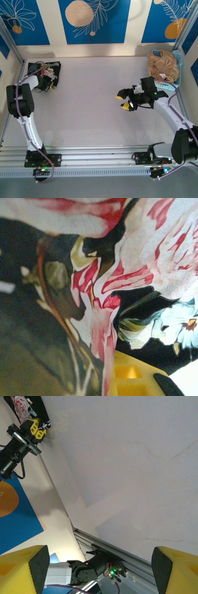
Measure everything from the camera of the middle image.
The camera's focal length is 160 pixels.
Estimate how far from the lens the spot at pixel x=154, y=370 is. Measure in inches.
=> That's 2.6 in.
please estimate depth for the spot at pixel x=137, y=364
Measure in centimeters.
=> Looks like 7.2 cm.
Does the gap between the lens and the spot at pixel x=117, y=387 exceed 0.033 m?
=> yes
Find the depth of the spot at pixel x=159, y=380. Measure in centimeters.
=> Maybe 5.9 cm.
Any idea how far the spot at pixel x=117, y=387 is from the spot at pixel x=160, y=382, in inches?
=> Roughly 0.6 in.
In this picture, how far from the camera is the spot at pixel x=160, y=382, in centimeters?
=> Looks like 5.8 cm.
